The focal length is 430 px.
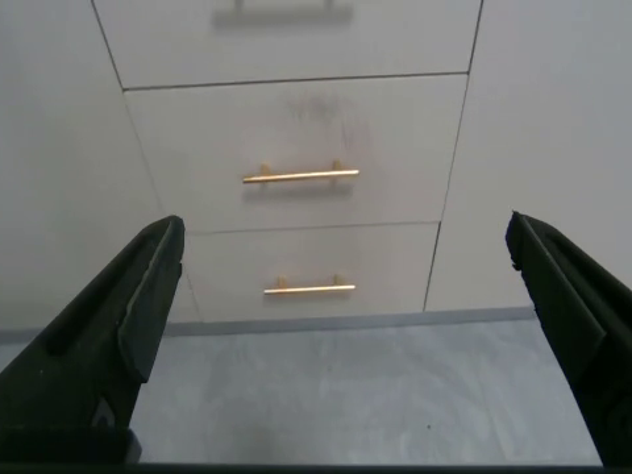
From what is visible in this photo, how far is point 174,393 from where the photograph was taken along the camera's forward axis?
2.593 feet

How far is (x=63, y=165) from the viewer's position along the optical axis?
0.552 meters

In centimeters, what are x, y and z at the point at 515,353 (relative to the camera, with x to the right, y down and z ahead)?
(38.1, 22.3, 81.4)

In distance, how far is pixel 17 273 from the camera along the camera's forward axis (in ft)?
2.307

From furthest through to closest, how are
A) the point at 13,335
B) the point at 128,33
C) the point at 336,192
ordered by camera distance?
the point at 13,335
the point at 336,192
the point at 128,33

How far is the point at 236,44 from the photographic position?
0.461 meters

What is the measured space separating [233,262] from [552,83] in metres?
0.505

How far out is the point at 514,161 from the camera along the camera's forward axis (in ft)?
1.892

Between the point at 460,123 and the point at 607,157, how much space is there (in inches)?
8.57

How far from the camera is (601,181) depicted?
600mm

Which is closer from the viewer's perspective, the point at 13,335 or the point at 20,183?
the point at 20,183

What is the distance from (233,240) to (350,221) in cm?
18.1

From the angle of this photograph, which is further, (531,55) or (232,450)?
(232,450)

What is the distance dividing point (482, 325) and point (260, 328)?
0.447 m

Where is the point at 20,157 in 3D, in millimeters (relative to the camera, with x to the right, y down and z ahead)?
(-378, -102, 544)

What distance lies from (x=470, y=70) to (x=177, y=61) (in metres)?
0.332

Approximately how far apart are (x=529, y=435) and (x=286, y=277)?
0.490m

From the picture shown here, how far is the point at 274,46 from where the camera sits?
46.5cm

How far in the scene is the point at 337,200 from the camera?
61.7 centimetres

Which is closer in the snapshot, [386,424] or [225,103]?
[225,103]

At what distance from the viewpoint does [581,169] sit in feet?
1.921

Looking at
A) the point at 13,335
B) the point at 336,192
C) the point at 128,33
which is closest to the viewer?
the point at 128,33

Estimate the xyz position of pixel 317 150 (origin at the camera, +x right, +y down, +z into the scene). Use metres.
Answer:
(0.003, -0.113, 0.560)
